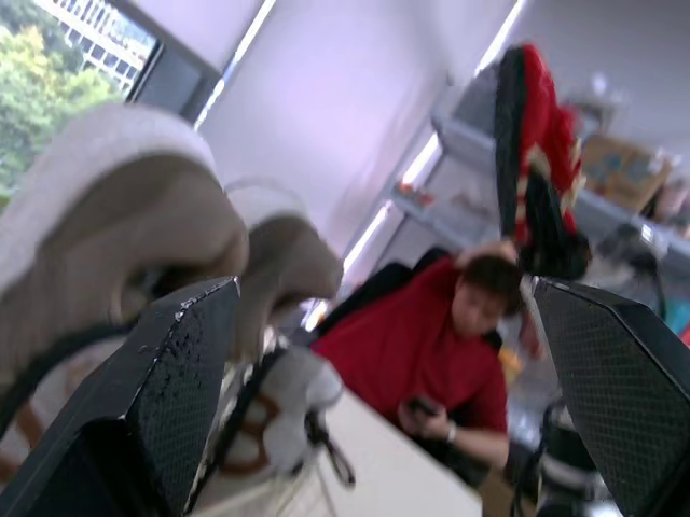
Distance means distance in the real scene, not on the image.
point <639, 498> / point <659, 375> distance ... 0.02 m.
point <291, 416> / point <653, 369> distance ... 0.24 m.
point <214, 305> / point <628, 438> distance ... 0.08 m.
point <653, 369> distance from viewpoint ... 0.06 m.
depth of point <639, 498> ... 0.07 m.
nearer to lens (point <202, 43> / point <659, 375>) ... Point <659, 375>.
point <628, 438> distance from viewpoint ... 0.07 m.
